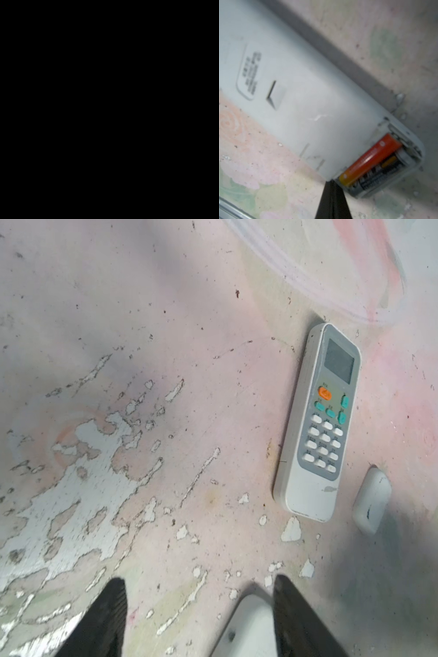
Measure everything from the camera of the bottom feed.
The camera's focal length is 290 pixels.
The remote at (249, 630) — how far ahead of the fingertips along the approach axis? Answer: 5.0 cm
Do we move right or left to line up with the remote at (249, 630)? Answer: Right
